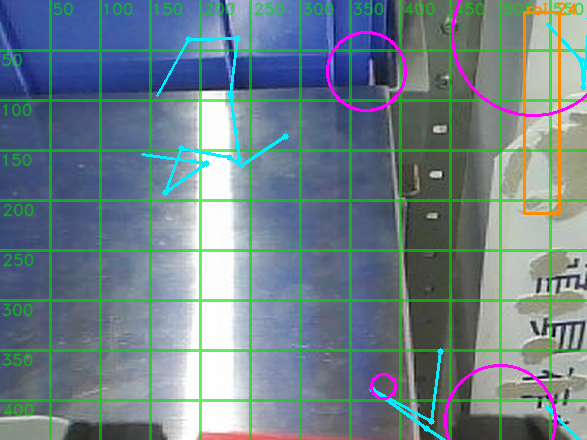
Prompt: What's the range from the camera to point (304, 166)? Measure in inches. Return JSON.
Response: {"value_in": 19.9}

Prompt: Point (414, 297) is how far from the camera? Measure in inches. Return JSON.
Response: {"value_in": 34.7}

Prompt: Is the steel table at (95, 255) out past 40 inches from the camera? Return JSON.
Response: {"value": false}

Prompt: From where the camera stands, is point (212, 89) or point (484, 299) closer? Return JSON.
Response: {"value": "point (212, 89)"}

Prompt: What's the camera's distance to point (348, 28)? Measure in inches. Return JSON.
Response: {"value_in": 21.3}

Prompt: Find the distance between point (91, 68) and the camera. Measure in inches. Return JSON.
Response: {"value_in": 22.4}

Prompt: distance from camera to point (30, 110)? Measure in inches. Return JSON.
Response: {"value_in": 22.1}

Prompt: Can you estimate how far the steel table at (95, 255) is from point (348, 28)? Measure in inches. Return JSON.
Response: {"value_in": 8.4}

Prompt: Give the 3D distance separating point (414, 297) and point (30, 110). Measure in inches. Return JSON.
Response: {"value_in": 18.1}

